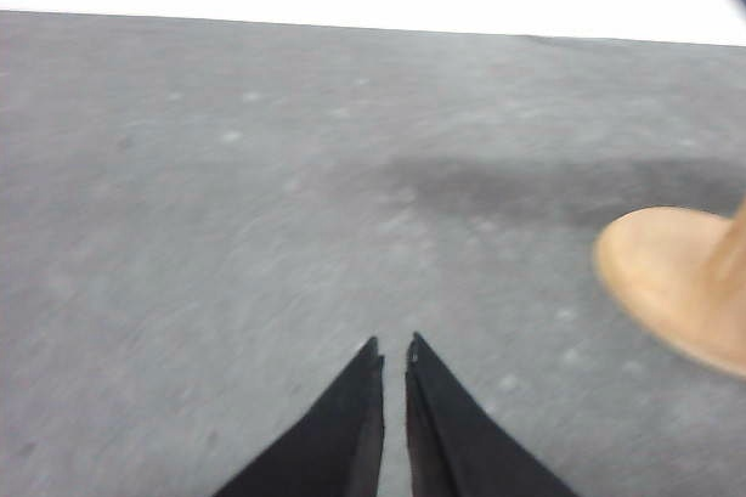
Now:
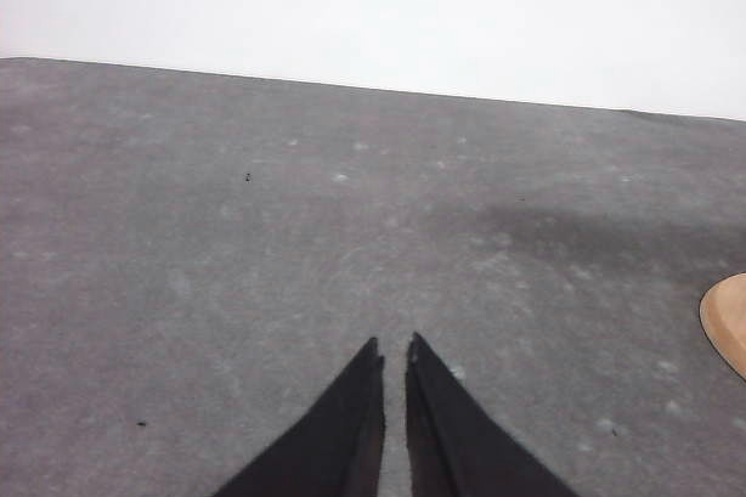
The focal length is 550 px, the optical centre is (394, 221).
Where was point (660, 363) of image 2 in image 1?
[559, 312]
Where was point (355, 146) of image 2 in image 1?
[246, 97]
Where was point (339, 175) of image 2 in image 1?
[230, 134]
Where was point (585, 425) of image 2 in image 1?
[490, 386]
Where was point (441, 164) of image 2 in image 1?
[342, 112]
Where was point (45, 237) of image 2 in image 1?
out of view
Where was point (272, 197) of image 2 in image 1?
[156, 166]
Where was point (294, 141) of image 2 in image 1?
[177, 95]
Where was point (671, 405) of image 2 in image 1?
[569, 354]
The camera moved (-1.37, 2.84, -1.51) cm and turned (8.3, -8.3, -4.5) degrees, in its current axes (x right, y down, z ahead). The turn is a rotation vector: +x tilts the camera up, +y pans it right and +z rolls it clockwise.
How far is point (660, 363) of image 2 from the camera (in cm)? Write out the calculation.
Same point in image 1: (559, 312)
Lens distortion: small
Corrected for the turn = (559, 312) rotated by (-8.3, 8.3, 4.5) degrees = (647, 422)
Parallax in y = 422 − 363 = 59 px
Pixels from centre = 422 − 221 = 201 px
Depth = (focal length × move down − pixels from centre × move ahead) ÷ parallax = (550 × 2.84 − 201 × (-1.51)) ÷ 59 = (1562 − (-303.51)) ÷ 59 = 1865.51 ÷ 59 = 31.6 cm
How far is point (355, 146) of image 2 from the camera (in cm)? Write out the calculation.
Same point in image 1: (246, 97)
Lens distortion: small
Corrected for the turn = (246, 97) rotated by (-8.3, 8.3, 4.5) degrees = (338, 173)
Parallax in y = 173 − 146 = 27 px
Pixels from centre = 173 − 221 = -48 px
Depth = (focal length × move down − pixels from centre × move ahead) ÷ parallax = (550 × 2.84 − (-48) × (-1.51)) ÷ 27 = (1562 − 72.48) ÷ 27 = 1489.52 ÷ 27 = 55.2 cm
